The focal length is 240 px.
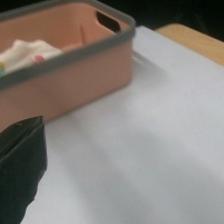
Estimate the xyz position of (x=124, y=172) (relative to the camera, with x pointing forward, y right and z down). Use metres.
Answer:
(0.253, 0.013, 0.063)

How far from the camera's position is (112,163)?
263mm

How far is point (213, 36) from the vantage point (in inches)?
54.02

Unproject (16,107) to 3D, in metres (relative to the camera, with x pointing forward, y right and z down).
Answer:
(0.282, -0.109, -0.005)

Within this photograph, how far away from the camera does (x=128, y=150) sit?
273mm

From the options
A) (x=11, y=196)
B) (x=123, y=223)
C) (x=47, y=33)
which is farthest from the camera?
(x=47, y=33)

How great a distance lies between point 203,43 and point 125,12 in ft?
3.175

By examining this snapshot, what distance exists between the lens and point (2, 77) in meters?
0.250

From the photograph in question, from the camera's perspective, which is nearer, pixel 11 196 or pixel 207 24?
pixel 11 196

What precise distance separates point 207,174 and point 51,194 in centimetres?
15.8

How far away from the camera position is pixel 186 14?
1375 mm

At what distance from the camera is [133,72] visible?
1.286 feet

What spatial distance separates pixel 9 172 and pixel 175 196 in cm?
19.1

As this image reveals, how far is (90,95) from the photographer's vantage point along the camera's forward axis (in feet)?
1.095

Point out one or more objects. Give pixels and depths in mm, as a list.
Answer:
- white cloth [17, 58]: 395 mm

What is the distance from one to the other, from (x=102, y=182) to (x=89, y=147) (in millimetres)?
50

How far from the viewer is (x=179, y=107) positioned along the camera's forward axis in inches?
12.49

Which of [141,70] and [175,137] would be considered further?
[141,70]
